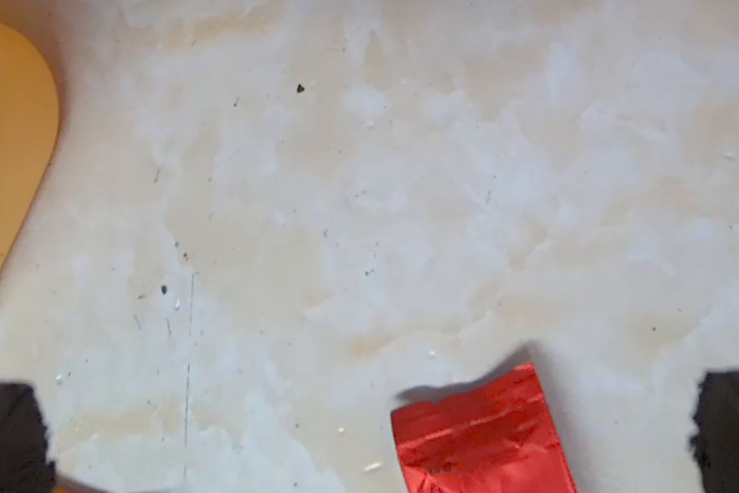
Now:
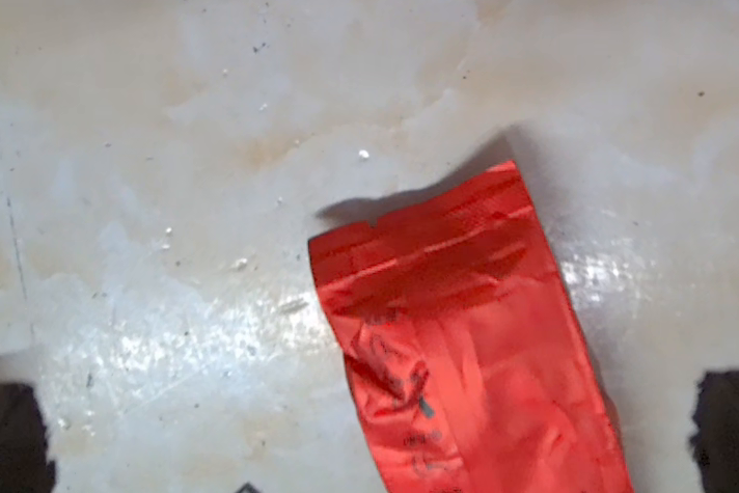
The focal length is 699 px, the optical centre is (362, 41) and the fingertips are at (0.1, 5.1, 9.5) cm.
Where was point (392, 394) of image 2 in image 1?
out of view
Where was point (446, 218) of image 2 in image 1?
[486, 401]
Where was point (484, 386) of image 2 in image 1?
out of view
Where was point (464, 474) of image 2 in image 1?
out of view
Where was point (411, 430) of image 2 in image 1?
out of view
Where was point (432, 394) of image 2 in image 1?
out of view
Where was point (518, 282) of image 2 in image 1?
[533, 448]
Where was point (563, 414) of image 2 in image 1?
out of view
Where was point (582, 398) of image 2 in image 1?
out of view
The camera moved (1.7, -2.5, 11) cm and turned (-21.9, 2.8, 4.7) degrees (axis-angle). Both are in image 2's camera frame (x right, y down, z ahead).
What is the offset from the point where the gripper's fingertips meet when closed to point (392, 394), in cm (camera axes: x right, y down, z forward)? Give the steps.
In image 1: out of view, so can't triangulate
Depth by eye ≈ 16.2 cm
Right of the camera ≈ 0.7 cm
Down from the camera ≈ 7.7 cm
Offset = (right, down, depth) - fingertips = (0.7, 7.7, 16.2) - (0.1, 5.1, 9.5) = (0.6, 2.6, 6.7) cm
If I closed now, would that point be between the fingertips? no
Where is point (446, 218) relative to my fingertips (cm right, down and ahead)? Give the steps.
In image 1: (486, 401)
Lens distortion: small, but non-square pixels can throw off triangulation
Depth by eye ≈ 16.4 cm
Right of the camera ≈ 2.0 cm
Down from the camera ≈ 3.9 cm
Offset = (right, down, depth) - fingertips = (2.0, 3.9, 16.4) - (0.1, 5.1, 9.5) = (1.9, -1.2, 6.9) cm
If I closed now, would that point be between the fingertips? no
